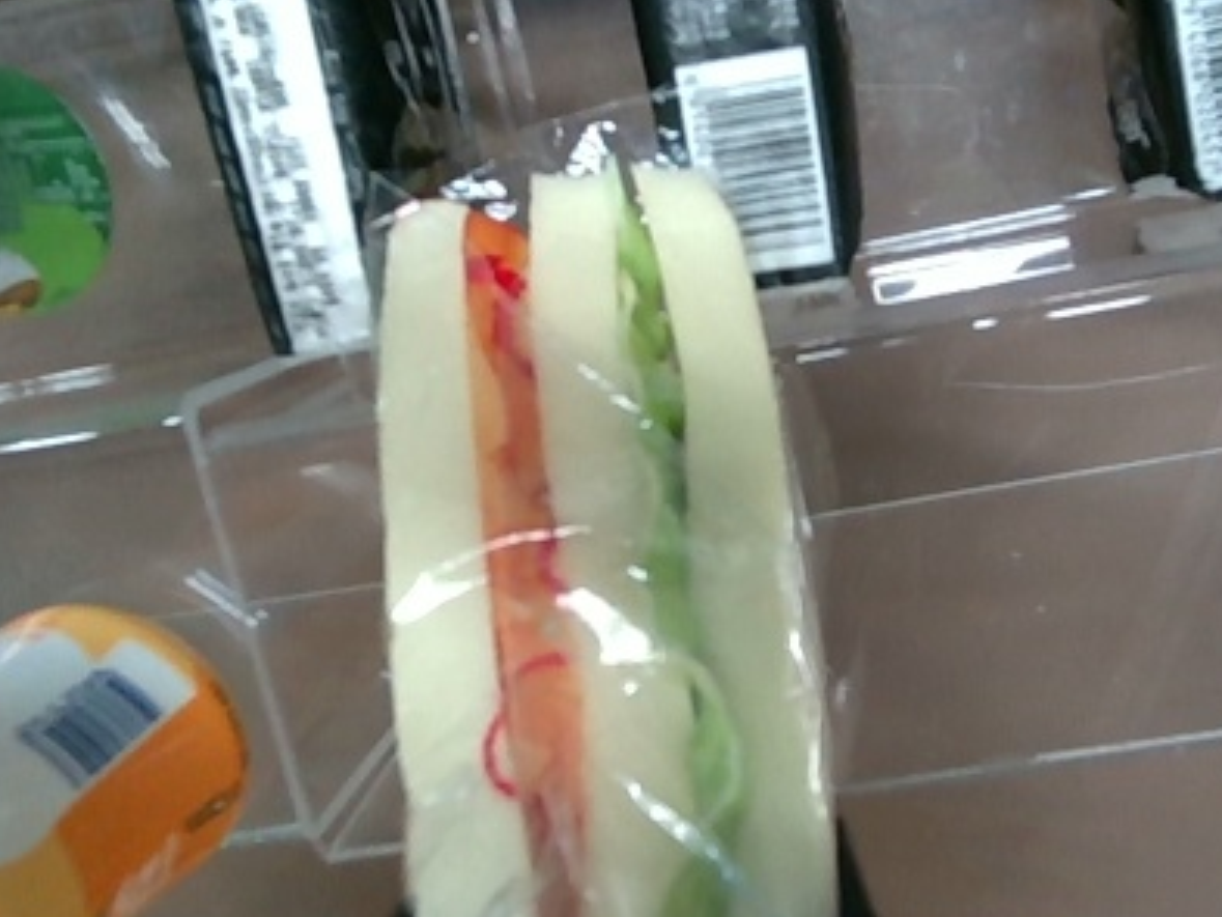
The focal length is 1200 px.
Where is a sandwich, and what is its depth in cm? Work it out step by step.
Pixel: (598, 592)
Edges: (394, 699), (817, 675)
Size in pixels = sqrt((817 - 394)**2 + (699 - 675)**2) = 424 px
Actual size ~ 4.4 cm
Depth = focal length * actual size / size in pixels = 1200 * 4.4 / 424 = 12.5 cm
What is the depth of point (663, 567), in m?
0.130
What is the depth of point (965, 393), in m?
0.325
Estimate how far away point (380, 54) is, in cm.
19.0
